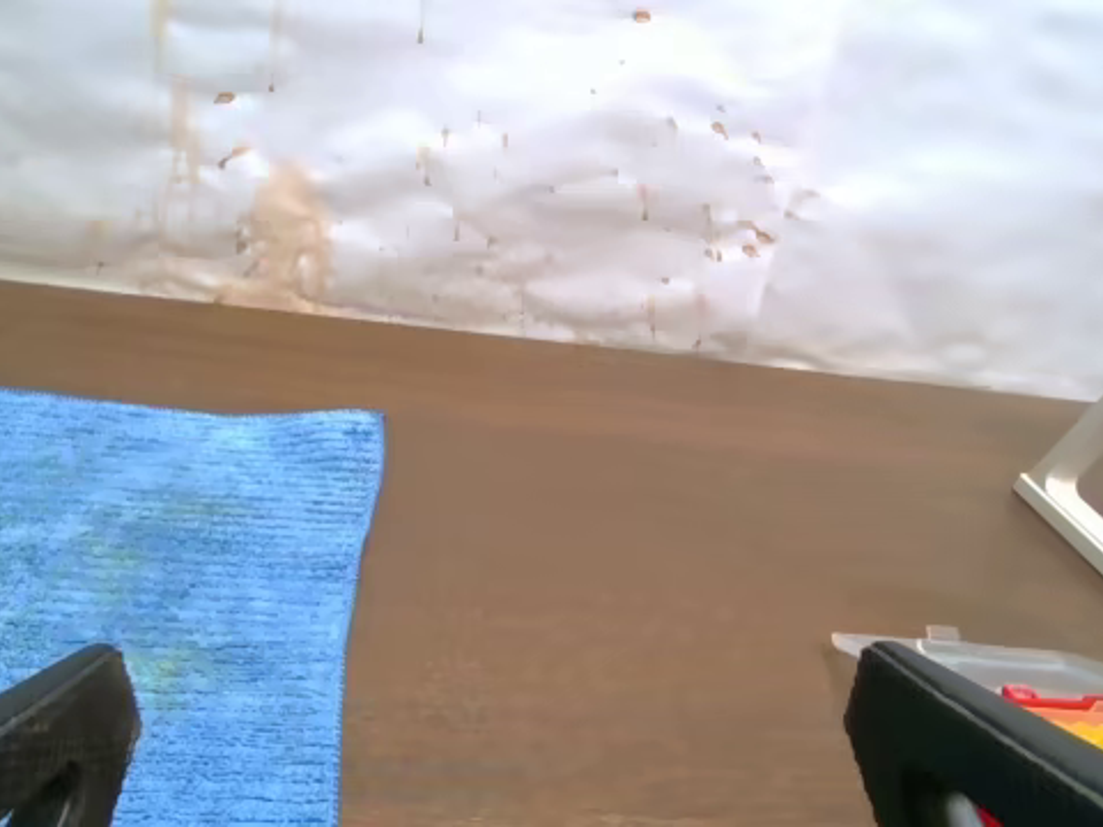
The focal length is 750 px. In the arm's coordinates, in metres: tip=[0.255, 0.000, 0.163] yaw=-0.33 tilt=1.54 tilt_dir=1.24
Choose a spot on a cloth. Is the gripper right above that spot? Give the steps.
Cloth: at (1, 527)
Going straight down, the gripper lands: below the picture
Gap right in the picture: about -0.217 m
Gap up in the picture: about 0.199 m
Picture right, in the arm's axes = (cos(yaw), sin(yaw)) = (cos(-0.33), sin(-0.33)) = (0.946, -0.324)
Picture up, in the arm's axes = (-sin(yaw), cos(yaw)) = (0.324, 0.946)
Move = gap right * picture right + gap up * picture up = -0.217 * (0.946, -0.324) + 0.199 * (0.324, 0.946) = (-0.141, 0.259) m
Goal = tip + move = (0.255, 0.000) + (-0.141, 0.259) = (0.114, 0.259) m
Distance to move = sqrt((-0.141)^2 + 0.259^2) = 0.295 m
Lined up (within 0.02 m)? 0.295 >= 0.02, so no
